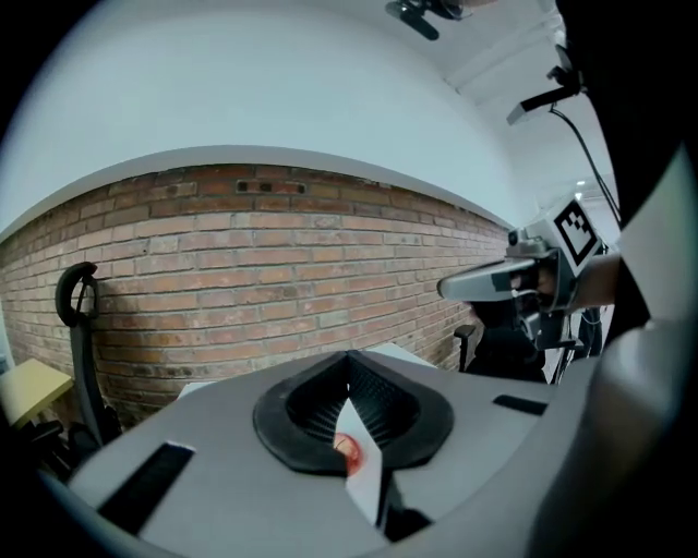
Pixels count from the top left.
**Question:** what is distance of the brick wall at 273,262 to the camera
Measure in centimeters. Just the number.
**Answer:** 47.4

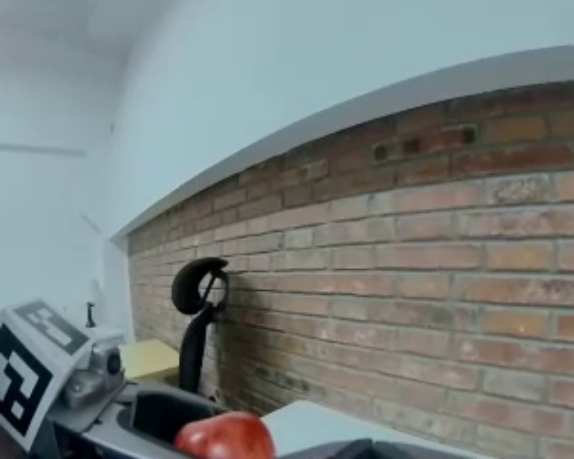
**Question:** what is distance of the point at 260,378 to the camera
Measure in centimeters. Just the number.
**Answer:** 86.2

